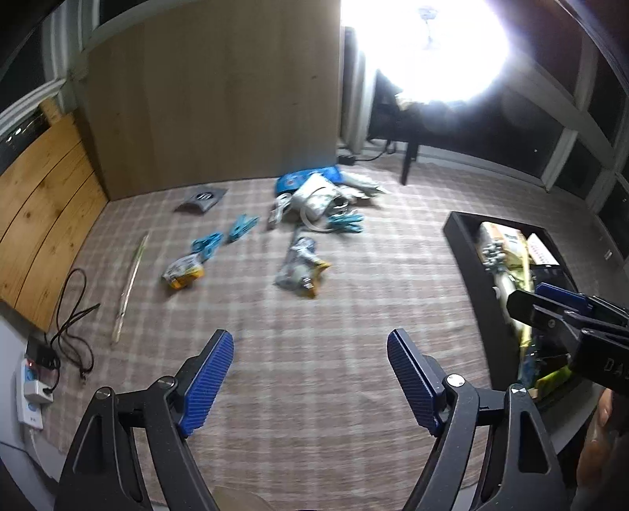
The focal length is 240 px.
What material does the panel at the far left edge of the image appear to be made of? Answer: It appears to be made of wooden planks.
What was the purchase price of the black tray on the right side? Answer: The photo cannot show its price.
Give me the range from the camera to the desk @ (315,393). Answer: Its depth is about 0.234 m.
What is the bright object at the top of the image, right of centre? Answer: A lit lamp
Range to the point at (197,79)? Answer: The camera is 0.299 m from the point at (197,79).
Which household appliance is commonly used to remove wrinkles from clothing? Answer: A clothes iron
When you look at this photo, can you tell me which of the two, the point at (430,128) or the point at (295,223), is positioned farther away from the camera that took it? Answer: The point at (430,128).
